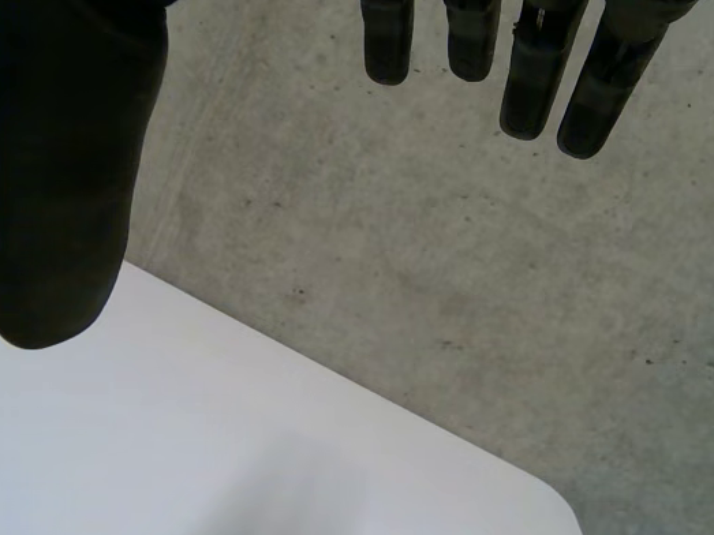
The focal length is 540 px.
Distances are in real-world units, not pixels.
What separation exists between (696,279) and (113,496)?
648 mm

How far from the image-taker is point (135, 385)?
515 millimetres

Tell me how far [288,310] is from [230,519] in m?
0.319

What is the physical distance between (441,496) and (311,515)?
0.171 meters

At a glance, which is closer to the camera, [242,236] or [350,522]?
[350,522]

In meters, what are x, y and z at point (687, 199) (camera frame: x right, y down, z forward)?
(0.382, -0.078, 0.612)

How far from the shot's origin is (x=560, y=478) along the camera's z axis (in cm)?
70.8

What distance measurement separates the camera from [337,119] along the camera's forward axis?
0.657 meters

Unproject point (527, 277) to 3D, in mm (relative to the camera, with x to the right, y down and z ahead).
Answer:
(210, 13, 660)

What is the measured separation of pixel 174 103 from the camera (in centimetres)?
68.4

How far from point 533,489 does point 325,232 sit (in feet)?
1.386

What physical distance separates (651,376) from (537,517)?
0.226 metres

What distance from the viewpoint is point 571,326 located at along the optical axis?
665 millimetres

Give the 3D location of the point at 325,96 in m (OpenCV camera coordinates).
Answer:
(-0.038, -0.208, 0.653)

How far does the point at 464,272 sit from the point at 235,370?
11.82 inches

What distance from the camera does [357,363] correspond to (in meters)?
0.719

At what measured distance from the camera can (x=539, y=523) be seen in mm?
622

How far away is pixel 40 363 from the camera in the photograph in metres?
0.479

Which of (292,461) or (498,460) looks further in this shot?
(498,460)

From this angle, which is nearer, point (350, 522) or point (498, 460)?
point (350, 522)

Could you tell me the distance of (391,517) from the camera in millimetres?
525
